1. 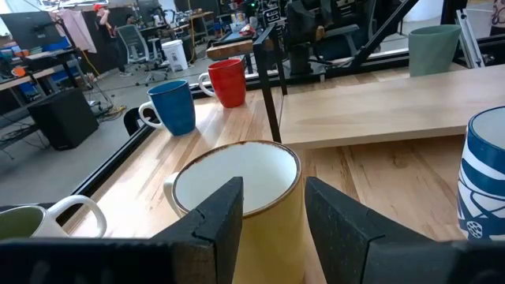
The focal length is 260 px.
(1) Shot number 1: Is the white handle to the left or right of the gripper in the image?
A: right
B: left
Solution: B
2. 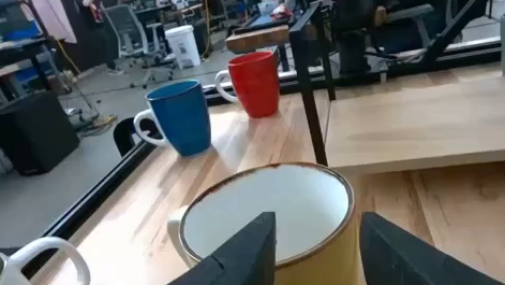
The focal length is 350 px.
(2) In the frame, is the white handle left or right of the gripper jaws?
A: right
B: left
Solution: B
